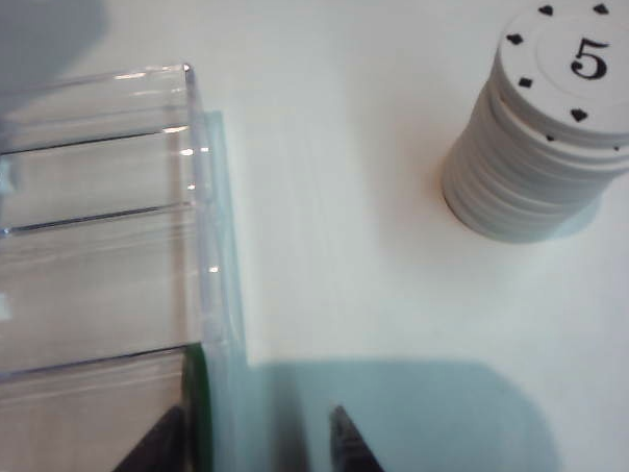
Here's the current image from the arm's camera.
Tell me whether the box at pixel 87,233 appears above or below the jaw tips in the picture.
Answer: above
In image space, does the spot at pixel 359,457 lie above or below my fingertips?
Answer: below
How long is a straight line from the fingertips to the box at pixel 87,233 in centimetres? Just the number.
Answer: 8.4
